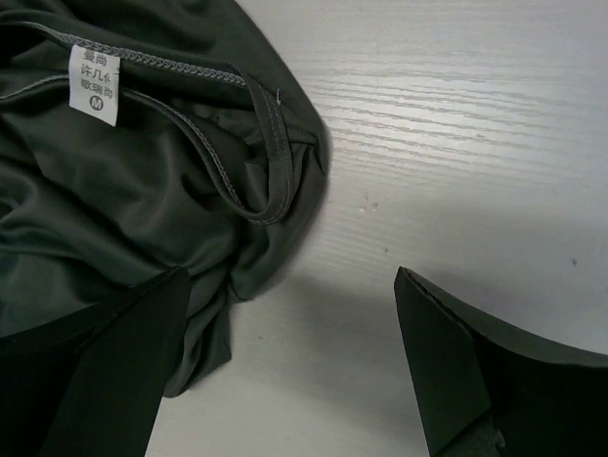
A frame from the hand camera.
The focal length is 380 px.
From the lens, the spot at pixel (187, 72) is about 18.7 cm away.
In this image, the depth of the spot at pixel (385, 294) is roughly 19.5 cm.
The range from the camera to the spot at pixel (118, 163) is 19.1 cm.
